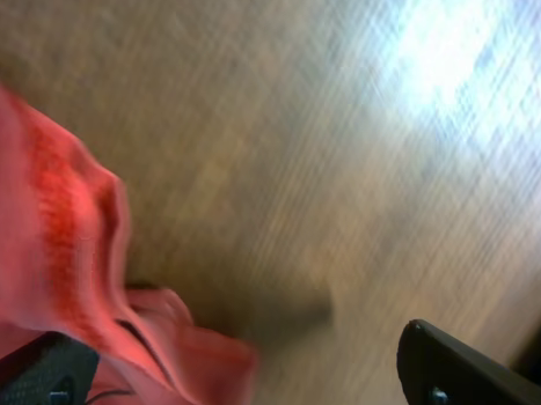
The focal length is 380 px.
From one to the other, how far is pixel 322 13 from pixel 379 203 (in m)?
0.052

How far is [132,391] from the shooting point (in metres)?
0.106

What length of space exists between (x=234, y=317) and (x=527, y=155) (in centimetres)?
9.7

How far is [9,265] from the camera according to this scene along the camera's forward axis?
8.6 centimetres

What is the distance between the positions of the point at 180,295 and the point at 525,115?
10.8cm

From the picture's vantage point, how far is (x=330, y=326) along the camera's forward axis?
0.383 feet

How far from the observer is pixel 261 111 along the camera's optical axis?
0.303ft

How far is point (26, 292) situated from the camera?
88mm

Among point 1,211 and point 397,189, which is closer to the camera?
point 1,211

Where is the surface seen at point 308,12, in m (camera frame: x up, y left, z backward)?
(0.044, -0.009, -0.088)

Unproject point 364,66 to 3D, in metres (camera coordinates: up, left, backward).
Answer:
(0.034, -0.023, -0.094)

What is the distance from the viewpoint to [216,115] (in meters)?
0.090

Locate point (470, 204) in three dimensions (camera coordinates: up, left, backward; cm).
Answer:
(0.0, -5.9, -11.4)

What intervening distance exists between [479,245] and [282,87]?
0.079 meters

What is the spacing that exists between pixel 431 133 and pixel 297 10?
4.8 centimetres

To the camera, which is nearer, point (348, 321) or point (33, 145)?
point (33, 145)

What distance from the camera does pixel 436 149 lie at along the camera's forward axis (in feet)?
0.347

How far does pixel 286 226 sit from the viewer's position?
0.103 meters

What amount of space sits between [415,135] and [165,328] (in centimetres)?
8.5

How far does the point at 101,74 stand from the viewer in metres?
0.082

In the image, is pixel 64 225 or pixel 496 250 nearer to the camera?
pixel 64 225
